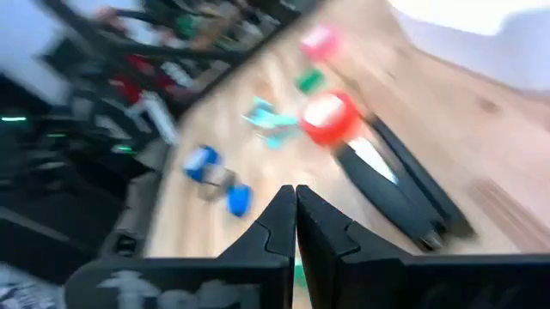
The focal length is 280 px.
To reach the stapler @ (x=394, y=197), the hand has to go right.
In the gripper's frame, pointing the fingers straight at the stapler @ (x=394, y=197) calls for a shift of 2.9 inches to the right and 1.6 inches down.
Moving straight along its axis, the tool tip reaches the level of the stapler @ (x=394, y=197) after 3.0 inches.
